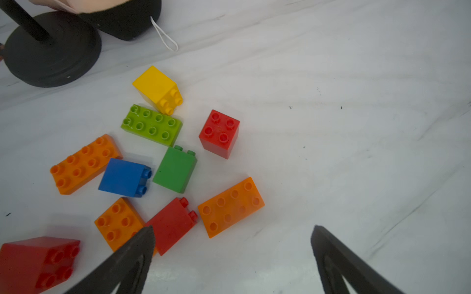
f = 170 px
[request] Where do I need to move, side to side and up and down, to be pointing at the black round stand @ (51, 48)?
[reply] Left 232mm / up 94mm.
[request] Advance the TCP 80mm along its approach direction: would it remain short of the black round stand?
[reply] Yes.
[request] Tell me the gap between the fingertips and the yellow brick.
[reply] 160mm.
